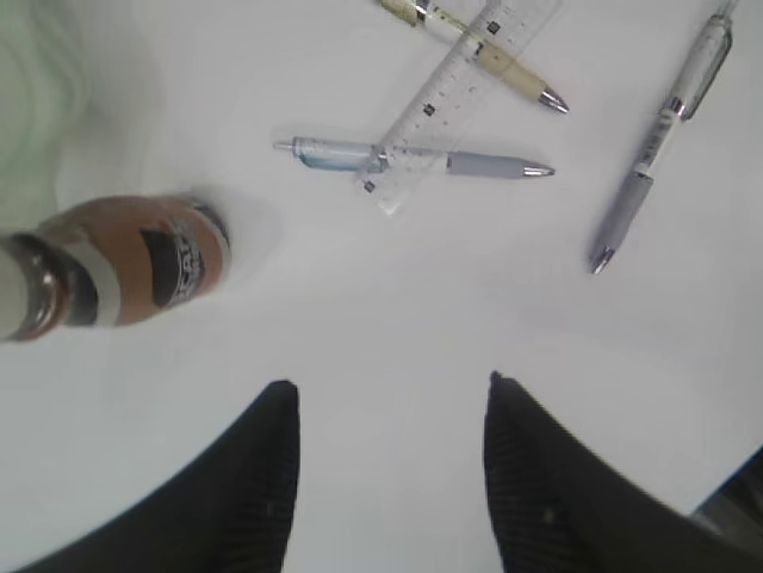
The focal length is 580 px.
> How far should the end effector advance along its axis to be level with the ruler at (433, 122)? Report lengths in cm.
Around 21.9cm
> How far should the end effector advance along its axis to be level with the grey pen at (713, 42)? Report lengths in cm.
Around 20.8cm
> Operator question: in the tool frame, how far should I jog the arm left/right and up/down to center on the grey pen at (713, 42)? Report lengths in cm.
15.8cm right and 7.1cm up
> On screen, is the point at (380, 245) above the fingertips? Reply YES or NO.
YES
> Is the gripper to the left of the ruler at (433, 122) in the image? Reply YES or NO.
YES
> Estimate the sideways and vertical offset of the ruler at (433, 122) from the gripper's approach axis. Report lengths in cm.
2.3cm right and 3.2cm up
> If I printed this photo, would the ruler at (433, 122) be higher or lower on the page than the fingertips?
Higher
